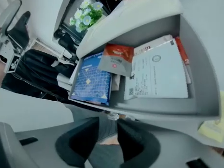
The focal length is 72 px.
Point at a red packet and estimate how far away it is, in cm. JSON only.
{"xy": [117, 59], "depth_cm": 12.8}
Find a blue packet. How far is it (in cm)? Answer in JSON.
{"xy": [93, 78], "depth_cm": 14.6}
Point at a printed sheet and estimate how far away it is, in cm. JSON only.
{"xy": [157, 73], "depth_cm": 8.6}
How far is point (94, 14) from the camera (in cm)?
23.7
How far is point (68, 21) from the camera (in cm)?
150.8
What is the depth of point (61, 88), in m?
0.469
